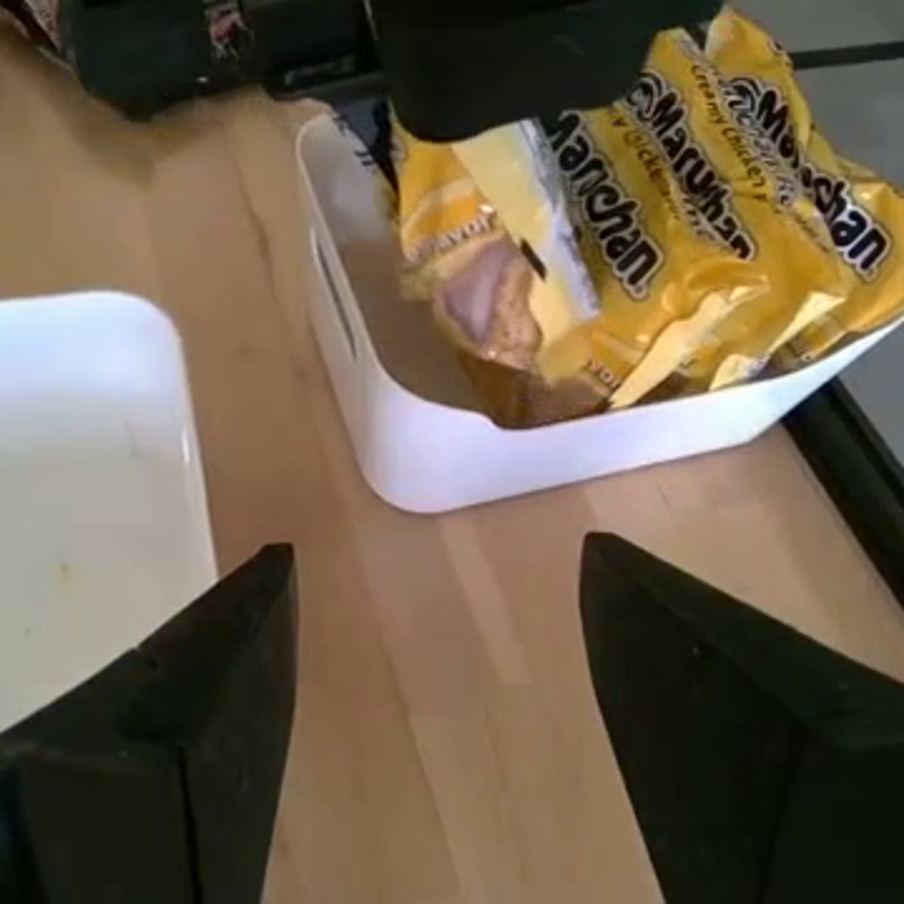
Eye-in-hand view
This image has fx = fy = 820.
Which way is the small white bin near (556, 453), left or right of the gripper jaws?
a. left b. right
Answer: b.
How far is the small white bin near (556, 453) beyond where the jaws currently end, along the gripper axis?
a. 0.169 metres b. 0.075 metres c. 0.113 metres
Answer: a.
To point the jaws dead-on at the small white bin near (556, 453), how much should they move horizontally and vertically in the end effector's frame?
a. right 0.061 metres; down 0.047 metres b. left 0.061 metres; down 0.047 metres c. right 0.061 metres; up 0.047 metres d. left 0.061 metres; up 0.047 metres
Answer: a.
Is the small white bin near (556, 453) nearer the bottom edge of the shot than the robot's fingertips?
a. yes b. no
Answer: b.
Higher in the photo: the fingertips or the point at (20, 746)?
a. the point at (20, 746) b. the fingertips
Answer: b.
